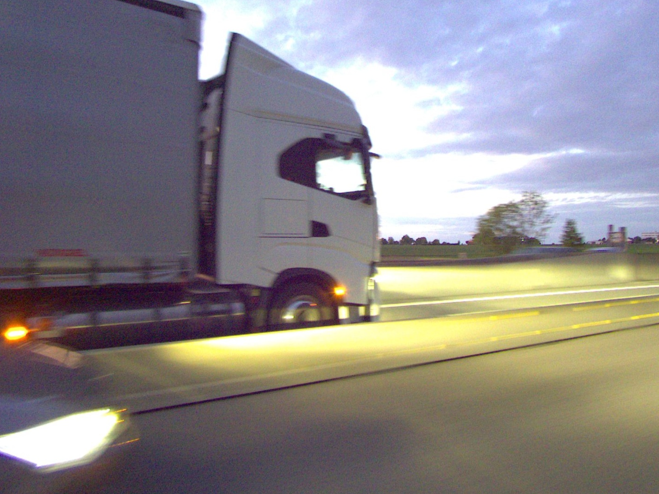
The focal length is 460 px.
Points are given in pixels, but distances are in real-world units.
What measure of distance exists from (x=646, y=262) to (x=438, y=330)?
18101 millimetres

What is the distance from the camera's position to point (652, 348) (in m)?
6.84

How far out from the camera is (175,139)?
16.4 feet

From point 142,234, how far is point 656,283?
19288mm

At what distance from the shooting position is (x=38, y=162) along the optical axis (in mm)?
4305

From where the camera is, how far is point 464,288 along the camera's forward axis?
516 inches

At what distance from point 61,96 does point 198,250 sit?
202 cm

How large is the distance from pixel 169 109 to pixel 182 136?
33 cm

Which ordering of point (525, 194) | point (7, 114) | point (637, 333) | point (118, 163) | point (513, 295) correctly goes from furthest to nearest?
point (525, 194) → point (513, 295) → point (637, 333) → point (118, 163) → point (7, 114)

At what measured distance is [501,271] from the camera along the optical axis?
14.3 meters

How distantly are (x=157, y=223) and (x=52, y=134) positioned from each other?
129 cm

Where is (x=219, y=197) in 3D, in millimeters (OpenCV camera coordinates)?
(-1305, -560, 5340)

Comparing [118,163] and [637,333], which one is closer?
[118,163]

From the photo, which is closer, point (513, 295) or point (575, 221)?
point (513, 295)

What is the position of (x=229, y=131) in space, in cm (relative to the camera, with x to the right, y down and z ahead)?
(-120, -133, 541)

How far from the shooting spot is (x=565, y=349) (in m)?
6.61

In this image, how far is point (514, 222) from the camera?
52.6 meters

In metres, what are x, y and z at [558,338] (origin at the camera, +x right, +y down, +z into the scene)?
(3.56, 1.37, 7.22)

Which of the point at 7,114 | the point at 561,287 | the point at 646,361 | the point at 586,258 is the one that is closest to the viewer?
the point at 7,114

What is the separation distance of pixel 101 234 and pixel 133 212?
392 mm

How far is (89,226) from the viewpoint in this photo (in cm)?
459

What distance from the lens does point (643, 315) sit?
8.68 meters

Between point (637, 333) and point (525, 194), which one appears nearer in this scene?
point (637, 333)
